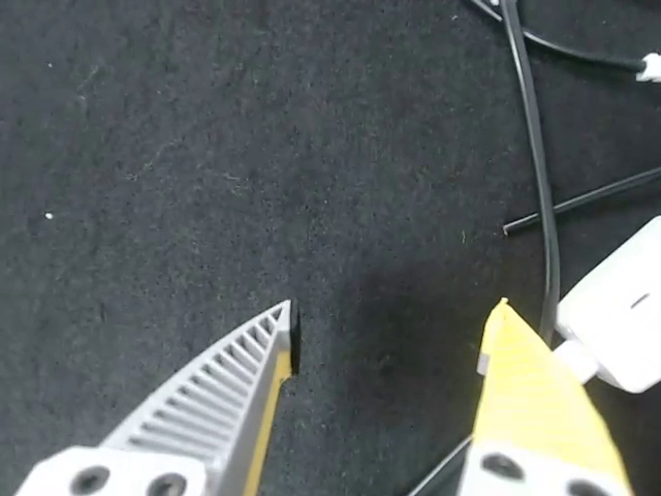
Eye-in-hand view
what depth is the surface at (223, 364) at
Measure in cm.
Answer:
10.3
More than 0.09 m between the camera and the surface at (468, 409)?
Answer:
Yep.
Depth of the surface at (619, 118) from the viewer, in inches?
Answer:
5.9
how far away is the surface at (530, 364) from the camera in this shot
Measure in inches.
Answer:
3.9
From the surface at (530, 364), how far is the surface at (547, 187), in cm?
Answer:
7.4
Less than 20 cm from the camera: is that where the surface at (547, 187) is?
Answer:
Yep.
